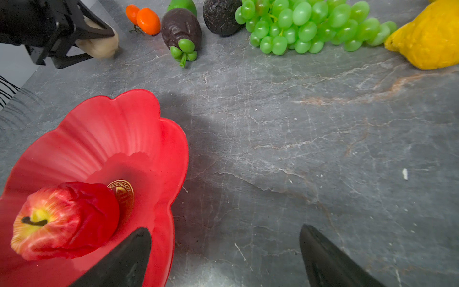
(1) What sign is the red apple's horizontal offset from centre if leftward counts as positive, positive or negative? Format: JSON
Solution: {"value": "positive"}
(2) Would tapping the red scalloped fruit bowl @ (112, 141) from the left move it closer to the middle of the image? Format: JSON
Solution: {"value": "yes"}
